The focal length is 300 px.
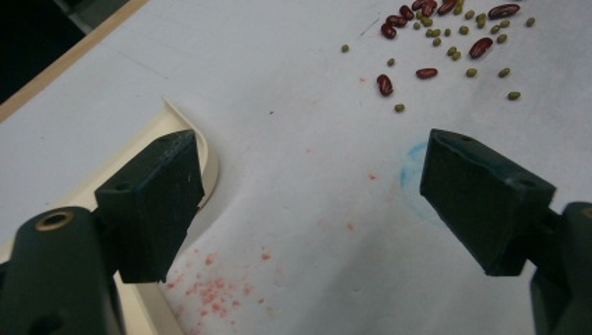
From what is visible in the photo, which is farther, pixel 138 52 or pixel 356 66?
pixel 138 52

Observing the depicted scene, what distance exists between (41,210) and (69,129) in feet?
0.27

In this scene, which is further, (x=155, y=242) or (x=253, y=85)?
(x=253, y=85)

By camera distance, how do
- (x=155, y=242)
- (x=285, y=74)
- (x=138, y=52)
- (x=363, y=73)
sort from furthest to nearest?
(x=138, y=52), (x=285, y=74), (x=363, y=73), (x=155, y=242)

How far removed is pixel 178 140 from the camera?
0.10 m

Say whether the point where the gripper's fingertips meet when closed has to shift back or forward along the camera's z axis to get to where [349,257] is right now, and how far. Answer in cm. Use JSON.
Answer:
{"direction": "forward", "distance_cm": 3.5}

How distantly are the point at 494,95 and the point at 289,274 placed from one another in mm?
145

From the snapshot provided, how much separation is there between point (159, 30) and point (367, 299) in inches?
12.87

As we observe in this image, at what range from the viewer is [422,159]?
157 mm

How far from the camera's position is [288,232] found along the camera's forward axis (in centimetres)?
15.9

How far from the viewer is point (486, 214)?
78 mm

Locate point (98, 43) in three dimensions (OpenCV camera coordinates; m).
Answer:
(-0.227, -0.142, 0.345)

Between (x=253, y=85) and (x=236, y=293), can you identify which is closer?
(x=236, y=293)

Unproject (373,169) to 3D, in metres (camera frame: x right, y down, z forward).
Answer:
(0.041, 0.001, 0.163)

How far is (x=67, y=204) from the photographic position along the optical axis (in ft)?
0.71

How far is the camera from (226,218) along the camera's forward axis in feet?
0.57

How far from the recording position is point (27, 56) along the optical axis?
129.9 cm

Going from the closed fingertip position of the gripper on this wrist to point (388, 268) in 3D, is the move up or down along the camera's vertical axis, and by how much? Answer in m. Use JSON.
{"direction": "down", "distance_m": 0.050}

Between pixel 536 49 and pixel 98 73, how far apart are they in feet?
1.21

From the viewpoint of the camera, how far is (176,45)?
29.2 centimetres

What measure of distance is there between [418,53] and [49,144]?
1.025 feet

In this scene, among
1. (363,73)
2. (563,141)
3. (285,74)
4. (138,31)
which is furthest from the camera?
(138,31)

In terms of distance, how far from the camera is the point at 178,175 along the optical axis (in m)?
0.09

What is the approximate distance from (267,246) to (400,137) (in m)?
0.09

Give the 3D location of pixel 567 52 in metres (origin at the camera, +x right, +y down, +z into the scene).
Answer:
(0.147, -0.063, 0.164)

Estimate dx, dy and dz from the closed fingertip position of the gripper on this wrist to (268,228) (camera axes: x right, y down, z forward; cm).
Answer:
(-1.9, 3.7, 5.5)

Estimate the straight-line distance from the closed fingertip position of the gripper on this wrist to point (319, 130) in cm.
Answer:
8.2
